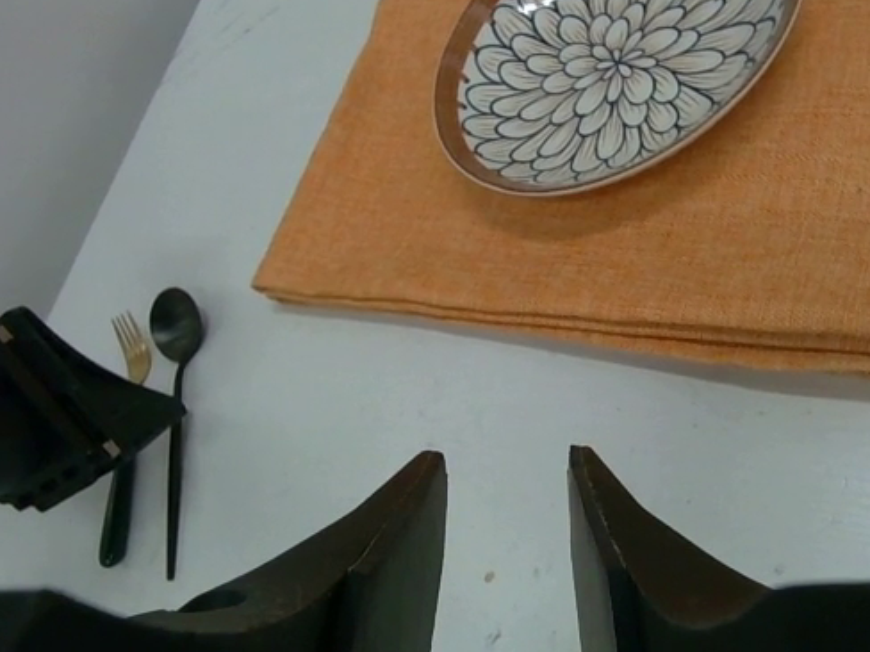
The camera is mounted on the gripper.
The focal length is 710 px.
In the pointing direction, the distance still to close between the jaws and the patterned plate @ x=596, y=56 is 12in.
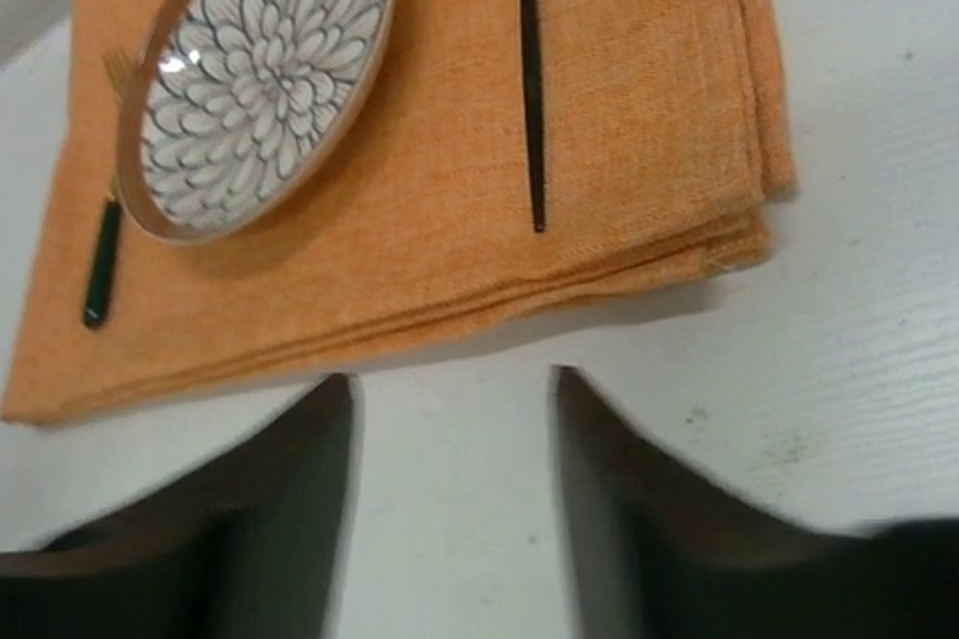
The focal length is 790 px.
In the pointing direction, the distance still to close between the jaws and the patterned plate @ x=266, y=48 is 12in.
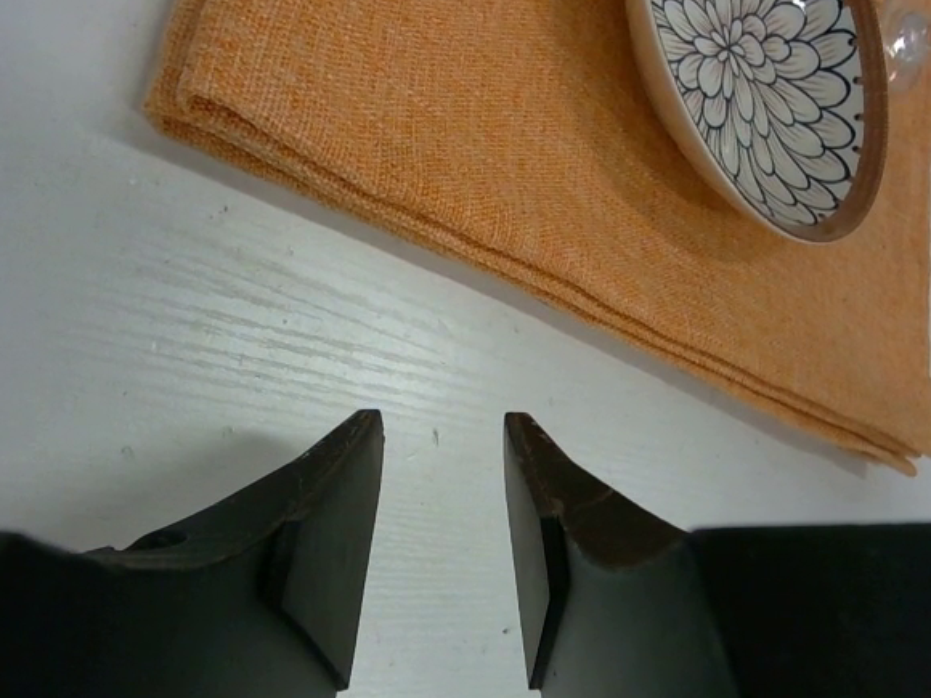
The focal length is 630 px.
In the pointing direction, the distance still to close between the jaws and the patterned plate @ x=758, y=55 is 9in.
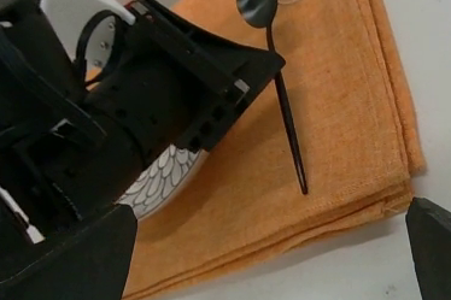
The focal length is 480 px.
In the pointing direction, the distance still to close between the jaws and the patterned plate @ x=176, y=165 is 7in.
